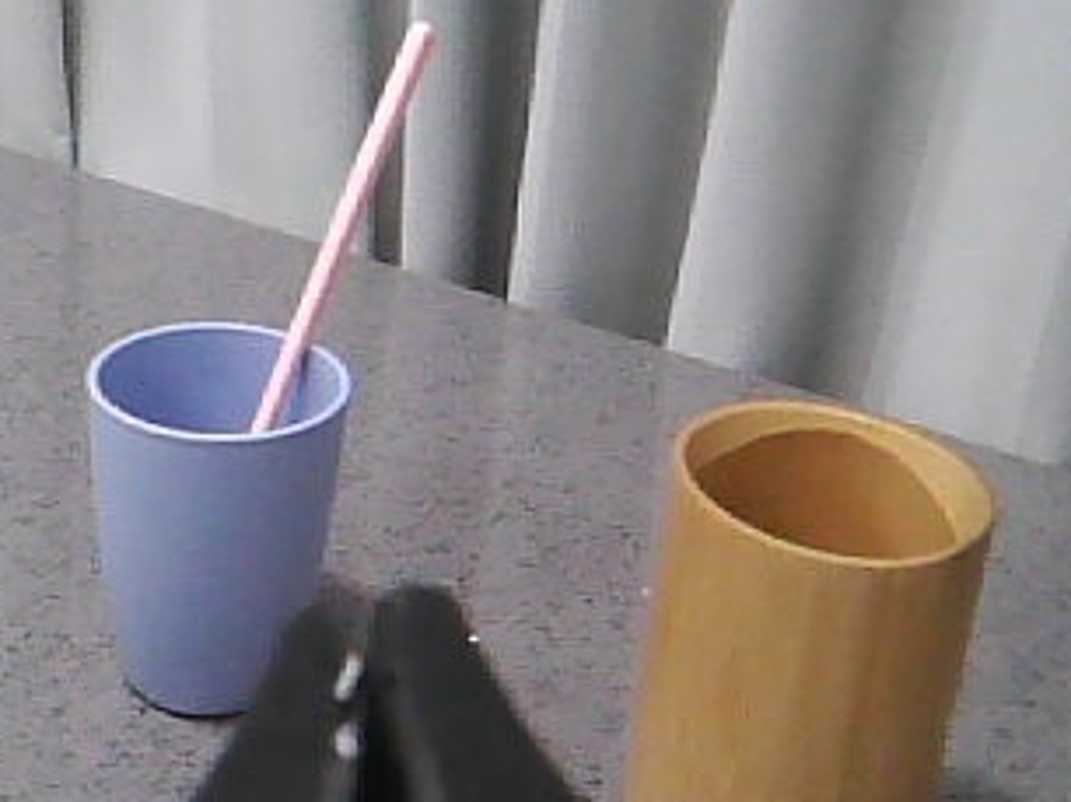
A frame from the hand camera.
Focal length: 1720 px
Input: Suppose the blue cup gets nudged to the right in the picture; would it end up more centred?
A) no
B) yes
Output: B)
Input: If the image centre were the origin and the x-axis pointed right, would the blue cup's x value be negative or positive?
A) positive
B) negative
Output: B)
